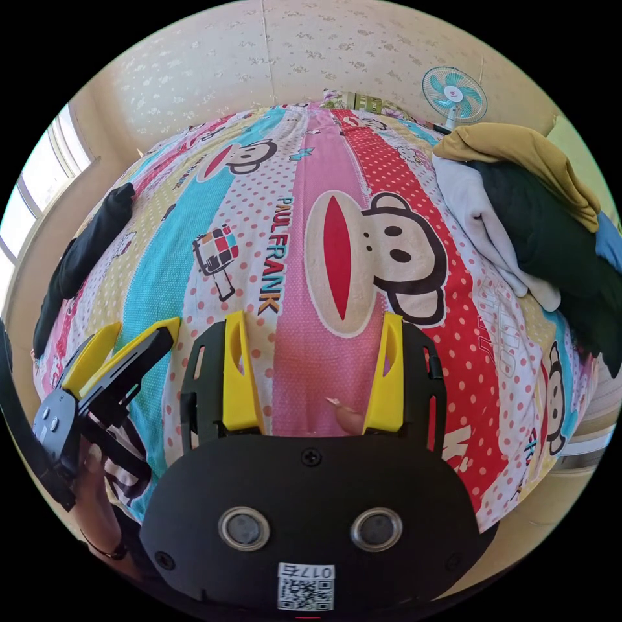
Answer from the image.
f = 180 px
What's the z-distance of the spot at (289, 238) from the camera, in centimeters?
21.7 cm.
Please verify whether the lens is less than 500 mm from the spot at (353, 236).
Yes.
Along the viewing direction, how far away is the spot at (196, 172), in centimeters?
31.3 cm.
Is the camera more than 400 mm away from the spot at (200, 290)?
No.
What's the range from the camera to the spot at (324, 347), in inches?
6.4 in.
